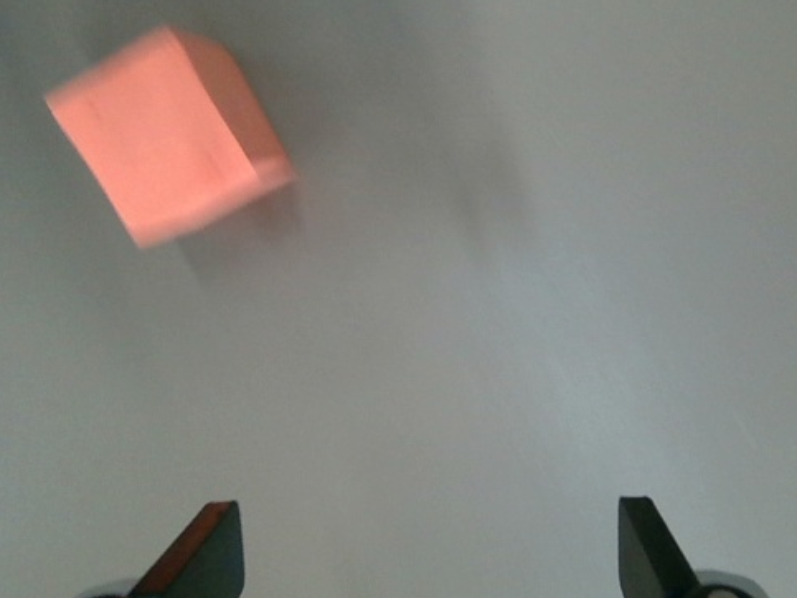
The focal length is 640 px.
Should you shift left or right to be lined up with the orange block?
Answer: left
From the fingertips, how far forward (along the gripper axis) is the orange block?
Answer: 9.6 cm
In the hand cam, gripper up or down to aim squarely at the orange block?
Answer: up
